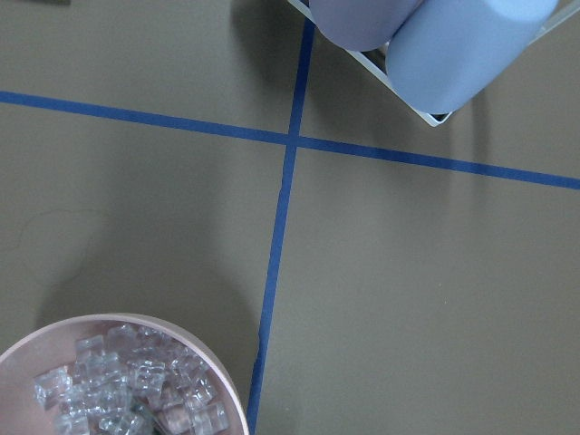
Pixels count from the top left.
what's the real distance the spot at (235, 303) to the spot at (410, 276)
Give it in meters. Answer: 0.17 m
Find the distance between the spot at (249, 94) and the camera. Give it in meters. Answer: 0.38 m
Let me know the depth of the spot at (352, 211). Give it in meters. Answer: 0.39 m
